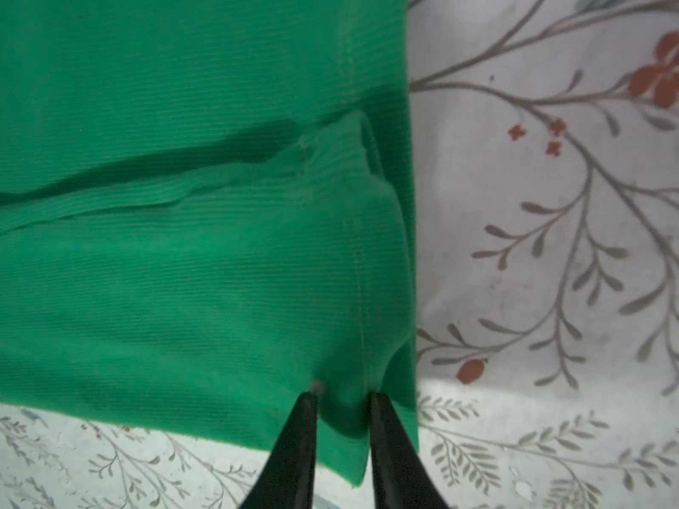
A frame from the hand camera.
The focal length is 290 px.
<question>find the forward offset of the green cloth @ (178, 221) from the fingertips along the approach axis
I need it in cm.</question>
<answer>Roughly 2.2cm</answer>
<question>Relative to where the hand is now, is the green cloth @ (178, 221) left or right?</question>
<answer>Left</answer>
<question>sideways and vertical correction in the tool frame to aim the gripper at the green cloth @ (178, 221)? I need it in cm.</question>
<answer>5.1cm to the left and 5.4cm up</answer>
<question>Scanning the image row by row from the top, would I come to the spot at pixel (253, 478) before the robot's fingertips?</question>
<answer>No</answer>
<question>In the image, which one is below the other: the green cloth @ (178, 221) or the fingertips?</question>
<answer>The fingertips</answer>
